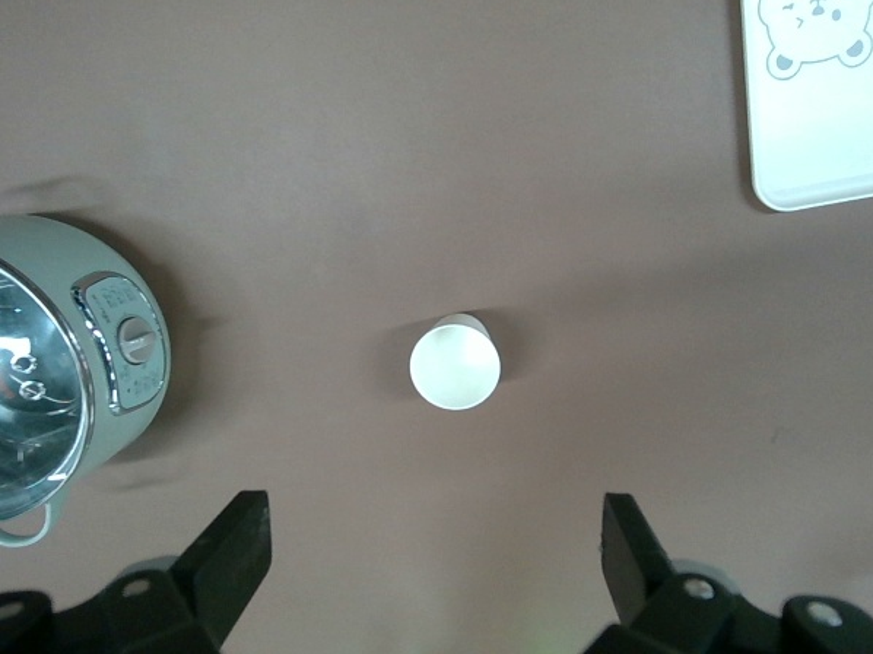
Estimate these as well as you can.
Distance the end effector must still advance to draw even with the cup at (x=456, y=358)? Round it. 31 centimetres
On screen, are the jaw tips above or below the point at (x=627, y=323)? below
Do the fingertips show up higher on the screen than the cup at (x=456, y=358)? no
